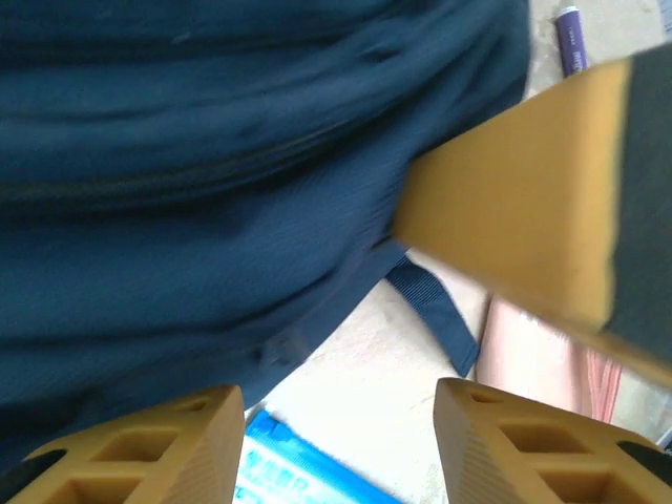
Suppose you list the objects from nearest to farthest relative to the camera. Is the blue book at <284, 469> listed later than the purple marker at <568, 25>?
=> no
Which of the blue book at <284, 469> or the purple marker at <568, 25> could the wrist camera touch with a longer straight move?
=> the purple marker
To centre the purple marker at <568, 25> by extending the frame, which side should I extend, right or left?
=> right
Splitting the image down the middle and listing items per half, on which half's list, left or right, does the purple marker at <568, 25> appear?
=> right
